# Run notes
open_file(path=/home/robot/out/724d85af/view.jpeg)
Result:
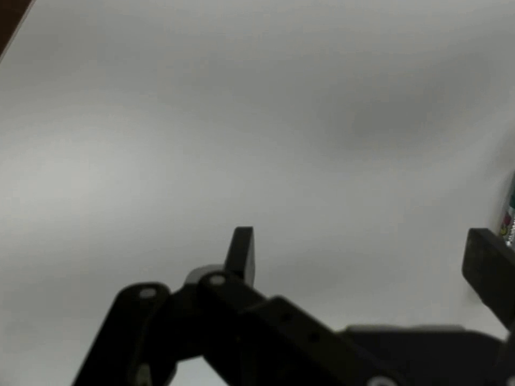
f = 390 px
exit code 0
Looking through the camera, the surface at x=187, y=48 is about 0.27 meters away.
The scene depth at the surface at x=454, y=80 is 0.25 meters.
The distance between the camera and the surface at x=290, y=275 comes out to 0.34 meters.
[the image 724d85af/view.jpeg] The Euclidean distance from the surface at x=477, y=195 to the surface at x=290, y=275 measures 0.16 meters.
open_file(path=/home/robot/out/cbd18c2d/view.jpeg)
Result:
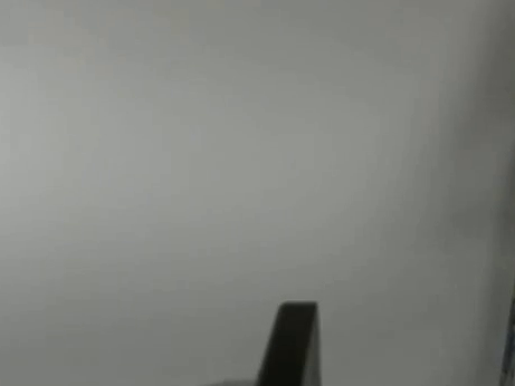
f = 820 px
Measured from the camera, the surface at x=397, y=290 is 0.24 meters away.
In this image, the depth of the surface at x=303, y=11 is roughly 0.21 meters.
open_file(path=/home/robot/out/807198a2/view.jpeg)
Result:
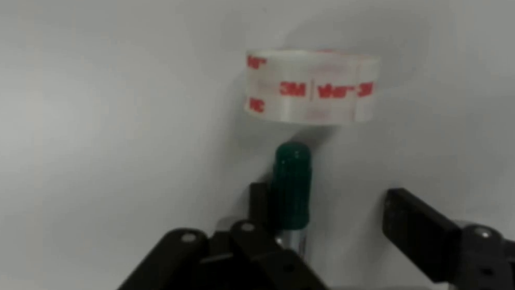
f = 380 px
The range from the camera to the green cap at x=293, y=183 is 0.15 meters.
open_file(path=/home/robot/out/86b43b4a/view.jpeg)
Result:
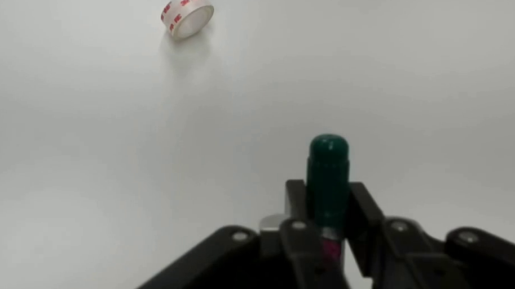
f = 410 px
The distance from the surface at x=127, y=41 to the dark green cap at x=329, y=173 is 0.27 meters.
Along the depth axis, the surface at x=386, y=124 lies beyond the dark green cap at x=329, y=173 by 0.27 meters.
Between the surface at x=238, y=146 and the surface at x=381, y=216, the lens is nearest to the surface at x=381, y=216.
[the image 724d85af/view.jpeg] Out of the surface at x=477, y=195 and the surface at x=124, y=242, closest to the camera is the surface at x=477, y=195.
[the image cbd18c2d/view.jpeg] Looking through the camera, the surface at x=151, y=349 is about 0.27 meters away.
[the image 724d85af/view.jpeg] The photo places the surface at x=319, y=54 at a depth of 0.26 meters.
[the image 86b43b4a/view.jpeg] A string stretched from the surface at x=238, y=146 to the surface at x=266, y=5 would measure 0.16 meters.
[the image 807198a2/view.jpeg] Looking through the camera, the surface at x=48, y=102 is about 0.17 meters away.
